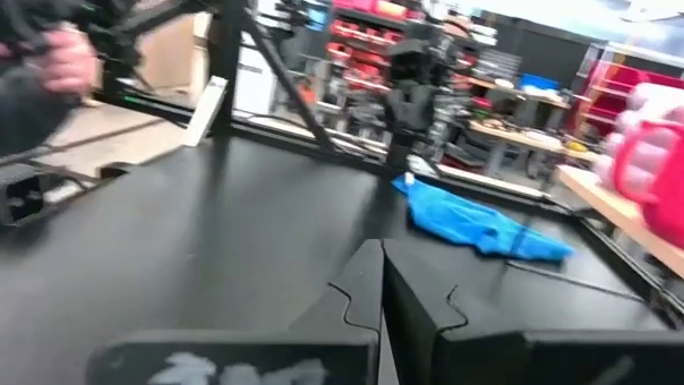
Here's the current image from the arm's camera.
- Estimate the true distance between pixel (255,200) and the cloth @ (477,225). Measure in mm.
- I get 331 mm.
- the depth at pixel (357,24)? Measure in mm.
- It's 2361 mm away.
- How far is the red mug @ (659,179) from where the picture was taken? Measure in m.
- Its depth is about 0.273 m.
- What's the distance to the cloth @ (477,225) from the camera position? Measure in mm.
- Somewhere near 551 mm.
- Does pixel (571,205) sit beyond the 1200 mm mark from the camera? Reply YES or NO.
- NO
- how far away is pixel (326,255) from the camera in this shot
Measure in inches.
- The camera is 16.9 in from pixel (326,255).
